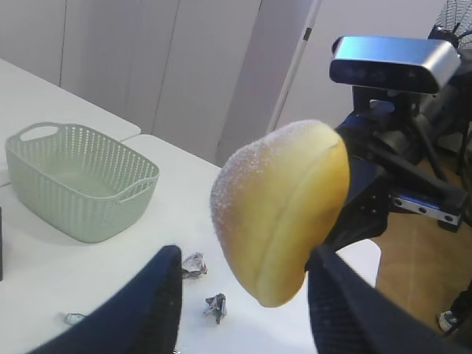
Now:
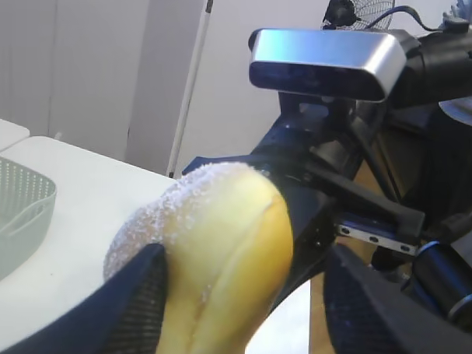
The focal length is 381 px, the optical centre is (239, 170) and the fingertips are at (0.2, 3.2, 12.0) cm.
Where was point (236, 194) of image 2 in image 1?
[311, 134]
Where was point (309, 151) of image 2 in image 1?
[372, 134]
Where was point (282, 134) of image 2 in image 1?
[352, 120]
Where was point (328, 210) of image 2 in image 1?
[385, 181]
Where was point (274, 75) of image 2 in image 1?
[350, 71]
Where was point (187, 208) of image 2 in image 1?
[278, 143]
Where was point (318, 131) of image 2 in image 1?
[384, 121]
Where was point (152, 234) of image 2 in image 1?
[251, 160]
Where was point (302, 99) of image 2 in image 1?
[372, 93]
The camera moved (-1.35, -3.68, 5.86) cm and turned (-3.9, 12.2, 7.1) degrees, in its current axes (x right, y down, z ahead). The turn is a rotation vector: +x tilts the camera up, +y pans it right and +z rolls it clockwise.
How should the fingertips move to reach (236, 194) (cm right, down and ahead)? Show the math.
Match in image 1: (311, 134)
Lens distortion: small
With the camera's turn undone = (311, 134) rotated by (3.9, -12.2, -7.1) degrees = (223, 105)
Parallax in y = 105 − 194 = -89 px
Pixels from centre = 105 − 170 = -65 px
Depth = (focal length × move down − pixels from centre × move ahead) / parallax = (381 × (-3.68) − (-65) × 5.86) / (-89) = (-1402.08 − (-380.9)) / (-89) = -1021.18 / (-89) = 11.5 cm
Right of the camera = (x − centre x) × depth / focal length = (236 − 239) × 11.5 / 381 = -0.1 cm
Down from the camera = (y − centre y) × depth / focal length = (194 − 170) × 11.5 / 381 = 0.7 cm
From the fingertips = (right, down, depth) − fingertips = (-0.1, 0.7, 11.5) − (0.2, 3.2, 12.0) = (-0.3, -2.5, -0.5) cm
Between the fingers? no
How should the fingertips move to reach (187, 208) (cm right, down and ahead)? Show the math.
Match in image 1: (278, 143)
Lens distortion: small
With the camera's turn undone = (278, 143) rotated by (3.9, -12.2, -7.1) degrees = (191, 117)
Parallax in y = 117 − 208 = -91 px
Pixels from centre = 117 − 170 = -53 px
Depth = (focal length × move down − pixels from centre × move ahead) / parallax = (381 × (-3.68) − (-53) × 5.86) / (-91) = (-1402.08 − (-310.58)) / (-91) = -1091.5 / (-91) = 12.0 cm
Right of the camera = (x − centre x) × depth / focal length = (187 − 239) × 12.0 / 381 = -1.6 cm
Down from the camera = (y − centre y) × depth / focal length = (208 − 170) × 12.0 / 381 = 1.2 cm
From the fingertips = (right, down, depth) − fingertips = (-1.6, 1.2, 12.0) − (0.2, 3.2, 12.0) = (-1.8, -2.0, 0.0) cm
Between the fingers? no
